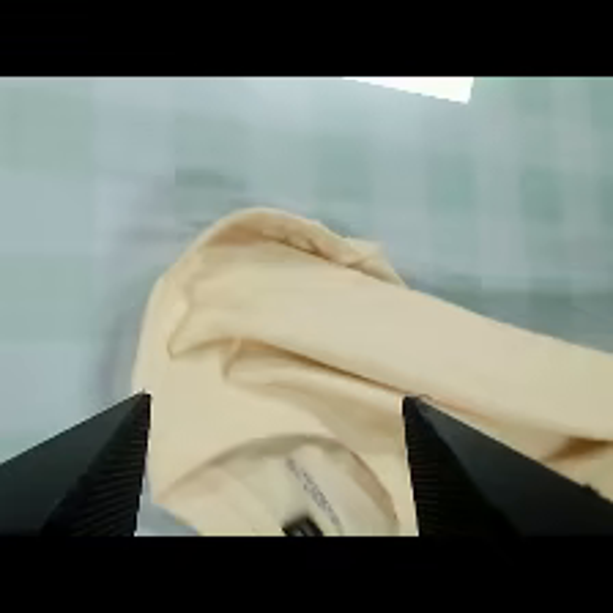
[request] How far away does the surface at [335, 327] sit from the point where this was shot? Reply in plain English.
[reply] The distance between the camera and the surface at [335, 327] comes out to 33.1 cm.
[request] How far into the scene is the surface at [384, 214], counting from the camera? Reply in plain English.
[reply] Looking through the camera, the surface at [384, 214] is about 36.5 cm away.
[request] Less than 21 cm between the lens and the surface at [53, 206]? (Y/N)
[reply] N
[request] distance the surface at [335, 217] and the surface at [53, 206]
Reply in plain English.
[reply] Going straight from the surface at [335, 217] to the surface at [53, 206] covers 14.3 cm.
[request] I need to know: is the surface at [228, 389] nearer the camera than the surface at [409, 332] is? (Y/N)
[reply] Y
[request] How far is the surface at [269, 149] from where the picture was taken? Reply in plain English.
[reply] Looking through the camera, the surface at [269, 149] is about 33.7 cm away.
